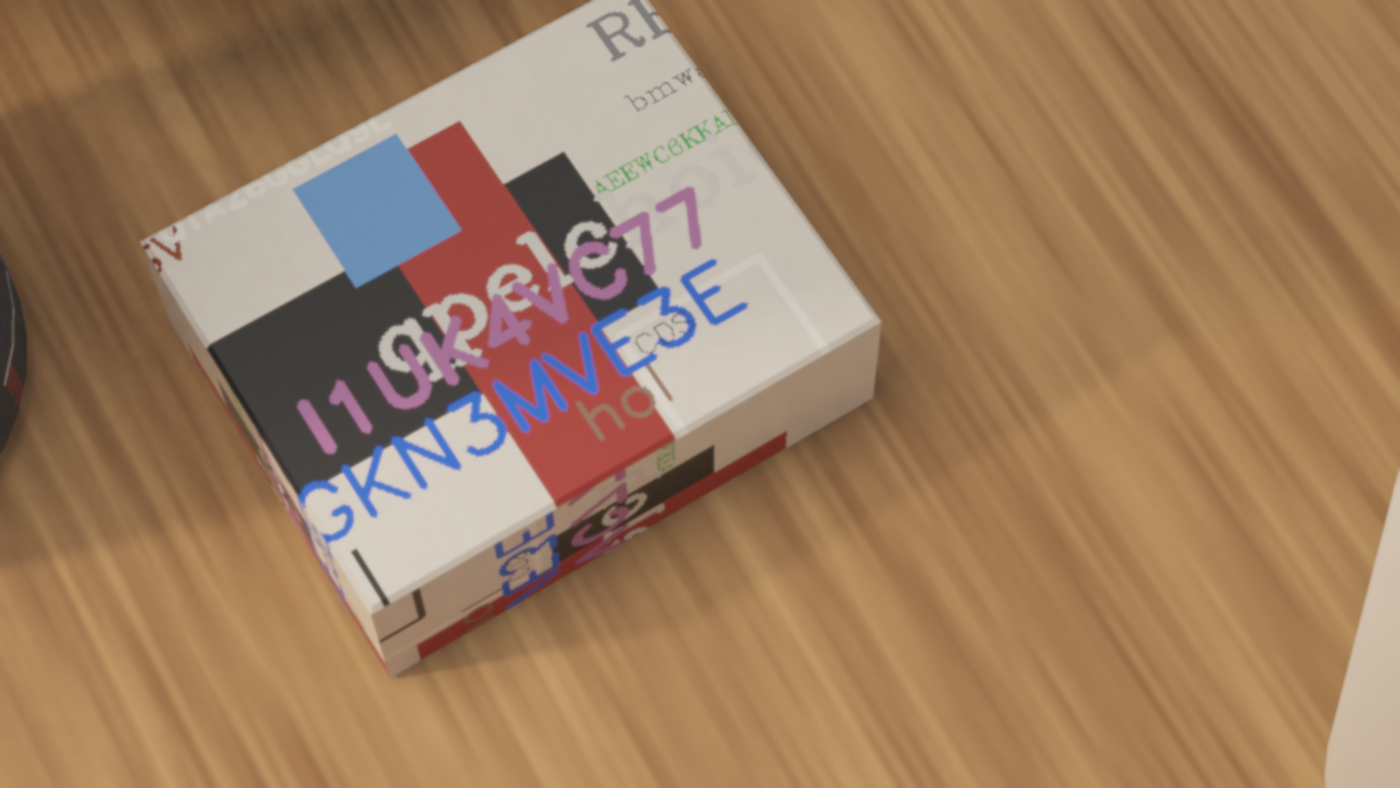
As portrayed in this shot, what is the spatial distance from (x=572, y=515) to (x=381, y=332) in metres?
0.038

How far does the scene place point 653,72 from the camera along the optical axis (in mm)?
448

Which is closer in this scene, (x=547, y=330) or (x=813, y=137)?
(x=547, y=330)

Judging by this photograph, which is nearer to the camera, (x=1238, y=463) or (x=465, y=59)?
(x=1238, y=463)

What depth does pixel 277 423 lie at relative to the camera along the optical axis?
42.5cm

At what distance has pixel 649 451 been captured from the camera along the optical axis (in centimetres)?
42.3

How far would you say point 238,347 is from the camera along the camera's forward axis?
430 mm

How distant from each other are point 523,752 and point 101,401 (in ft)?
0.282

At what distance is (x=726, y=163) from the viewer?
1.450 feet

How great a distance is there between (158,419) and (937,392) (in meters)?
0.118

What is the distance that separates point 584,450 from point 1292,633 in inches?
4.25

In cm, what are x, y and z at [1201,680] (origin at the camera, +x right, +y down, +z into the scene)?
(7.3, 4.2, 43.8)

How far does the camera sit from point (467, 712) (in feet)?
1.431

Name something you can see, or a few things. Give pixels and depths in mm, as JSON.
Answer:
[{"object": "box", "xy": [514, 323], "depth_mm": 431}]

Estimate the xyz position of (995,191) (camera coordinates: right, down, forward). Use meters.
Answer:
(0.046, -0.032, 0.471)

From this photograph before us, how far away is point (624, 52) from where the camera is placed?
450 mm

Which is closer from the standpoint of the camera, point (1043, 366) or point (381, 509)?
point (381, 509)

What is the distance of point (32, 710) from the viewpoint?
43.7cm
